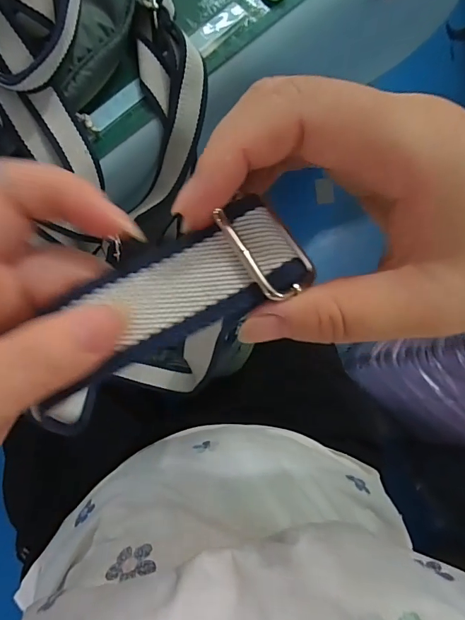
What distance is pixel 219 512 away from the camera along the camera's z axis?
314 mm

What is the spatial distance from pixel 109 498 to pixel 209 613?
7.19 inches

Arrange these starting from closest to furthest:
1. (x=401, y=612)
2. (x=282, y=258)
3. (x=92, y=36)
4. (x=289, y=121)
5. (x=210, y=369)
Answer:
(x=289, y=121) < (x=282, y=258) < (x=401, y=612) < (x=92, y=36) < (x=210, y=369)

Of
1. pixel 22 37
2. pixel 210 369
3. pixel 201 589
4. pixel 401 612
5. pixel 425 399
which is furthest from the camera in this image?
pixel 425 399

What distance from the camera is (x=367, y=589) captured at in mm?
202

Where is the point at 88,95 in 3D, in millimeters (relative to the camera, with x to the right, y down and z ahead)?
(-126, -187, 342)

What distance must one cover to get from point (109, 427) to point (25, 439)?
0.10 m

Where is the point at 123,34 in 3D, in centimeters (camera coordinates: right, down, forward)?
(-9.4, -23.6, 34.0)

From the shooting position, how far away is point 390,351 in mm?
822

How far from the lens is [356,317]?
0.13m

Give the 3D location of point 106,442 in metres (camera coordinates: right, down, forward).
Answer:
(-0.154, 0.162, 0.477)

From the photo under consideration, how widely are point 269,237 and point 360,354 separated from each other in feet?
2.80

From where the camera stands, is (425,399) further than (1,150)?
Yes

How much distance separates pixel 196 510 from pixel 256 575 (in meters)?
0.10

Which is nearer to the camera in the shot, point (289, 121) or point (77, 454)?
point (289, 121)

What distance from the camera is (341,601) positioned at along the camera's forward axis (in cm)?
20.1

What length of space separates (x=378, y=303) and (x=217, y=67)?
33.4cm

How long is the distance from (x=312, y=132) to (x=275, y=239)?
3.5 cm

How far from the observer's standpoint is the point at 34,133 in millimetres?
315

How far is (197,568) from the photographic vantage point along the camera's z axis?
9.16 inches

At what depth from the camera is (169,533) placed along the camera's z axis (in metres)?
0.31

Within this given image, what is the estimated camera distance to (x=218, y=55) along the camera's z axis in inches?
14.55

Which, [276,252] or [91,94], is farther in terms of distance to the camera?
[91,94]
